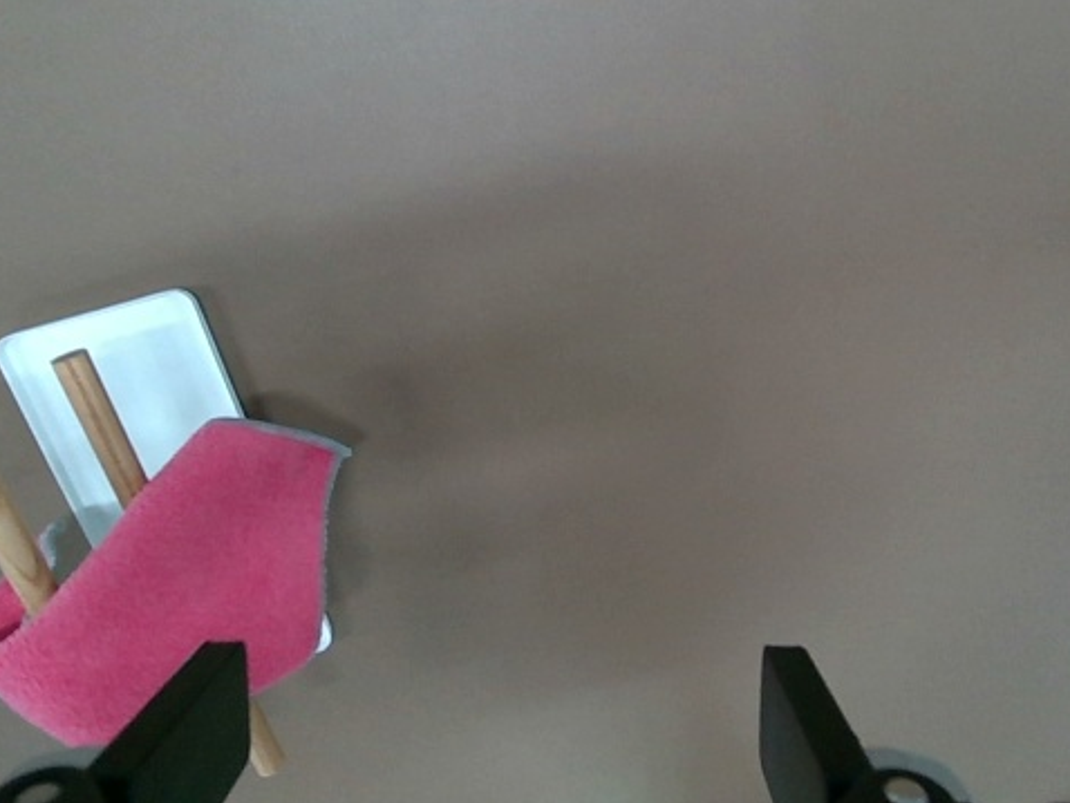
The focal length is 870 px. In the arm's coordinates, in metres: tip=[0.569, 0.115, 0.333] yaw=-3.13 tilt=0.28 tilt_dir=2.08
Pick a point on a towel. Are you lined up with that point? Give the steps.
Towel: pixel (211, 555)
Spot straight below the gripper: (460, 248)
Offset right in the picture ≈ -0.125 m
Offset up in the picture ≈ -0.116 m
Picture right, in the arm's axes = (cos(yaw), sin(yaw)) = (cos(-3.13), sin(-3.13)) = (-1.000, -0.012)
Picture up, in the arm's axes = (-sin(yaw), cos(yaw)) = (0.012, -1.000)
Move = offset right * picture right + offset up * picture up = -0.125 * (-1.000, -0.012) + (-0.116) * (0.012, -1.000) = (0.124, 0.118) m
Target = tip + move = (0.569, 0.115) + (0.124, 0.118) = (0.693, 0.233) m
Length of the move = sqrt(0.124^2 + 0.118^2) = 0.171 m
Lined up (within 0.02 m)? 0.171 >= 0.02, so no
